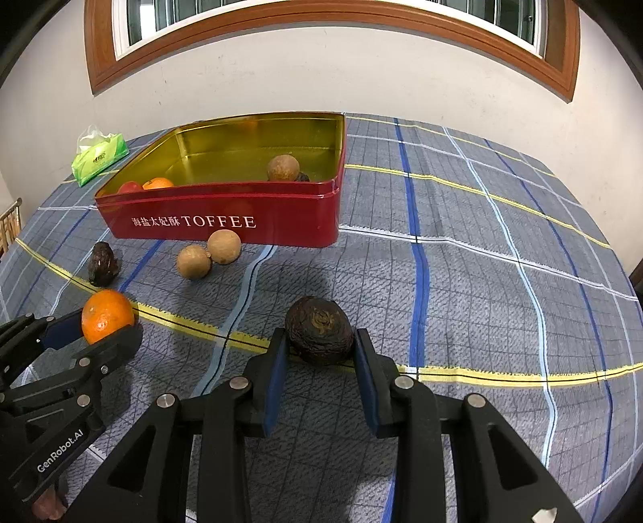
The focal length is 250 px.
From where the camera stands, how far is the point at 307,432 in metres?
0.100

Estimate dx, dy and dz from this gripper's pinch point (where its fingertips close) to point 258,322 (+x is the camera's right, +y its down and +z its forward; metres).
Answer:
(-0.036, -0.008, 0.008)

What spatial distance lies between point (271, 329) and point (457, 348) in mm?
109

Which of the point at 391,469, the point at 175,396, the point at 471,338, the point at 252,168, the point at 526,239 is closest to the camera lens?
the point at 175,396

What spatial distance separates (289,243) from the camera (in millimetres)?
174

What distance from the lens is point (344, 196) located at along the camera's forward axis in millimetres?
218

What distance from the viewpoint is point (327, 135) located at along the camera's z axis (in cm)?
27.1

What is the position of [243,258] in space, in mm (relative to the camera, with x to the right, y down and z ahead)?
(-54, -10, 169)

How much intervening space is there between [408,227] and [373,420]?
0.161 m

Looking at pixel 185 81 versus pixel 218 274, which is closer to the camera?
pixel 218 274

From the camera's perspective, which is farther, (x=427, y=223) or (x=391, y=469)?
(x=427, y=223)

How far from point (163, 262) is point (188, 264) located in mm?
47

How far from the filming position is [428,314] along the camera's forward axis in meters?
0.140

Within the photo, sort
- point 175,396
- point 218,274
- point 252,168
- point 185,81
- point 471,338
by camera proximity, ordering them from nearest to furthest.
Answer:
point 175,396, point 471,338, point 218,274, point 252,168, point 185,81

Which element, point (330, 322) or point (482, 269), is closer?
point (330, 322)

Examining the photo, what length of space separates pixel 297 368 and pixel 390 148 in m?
0.304

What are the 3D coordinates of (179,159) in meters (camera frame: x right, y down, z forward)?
(-0.202, -0.164, 0.290)

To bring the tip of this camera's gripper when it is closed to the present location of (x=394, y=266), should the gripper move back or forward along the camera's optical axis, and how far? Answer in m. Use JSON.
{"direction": "forward", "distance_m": 0.035}

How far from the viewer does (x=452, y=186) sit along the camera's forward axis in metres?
0.241

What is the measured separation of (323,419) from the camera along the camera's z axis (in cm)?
10.4

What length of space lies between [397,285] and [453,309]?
4.1 centimetres

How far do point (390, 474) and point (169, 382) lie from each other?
0.125m

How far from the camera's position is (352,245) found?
17.7 centimetres

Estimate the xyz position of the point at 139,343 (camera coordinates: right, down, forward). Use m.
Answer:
(-0.115, 0.045, 0.122)

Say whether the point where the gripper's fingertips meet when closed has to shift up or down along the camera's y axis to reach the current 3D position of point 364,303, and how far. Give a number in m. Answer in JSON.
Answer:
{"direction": "up", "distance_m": 0.019}

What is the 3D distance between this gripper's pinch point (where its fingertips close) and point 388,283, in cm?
5.9

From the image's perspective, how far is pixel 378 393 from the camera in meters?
0.073
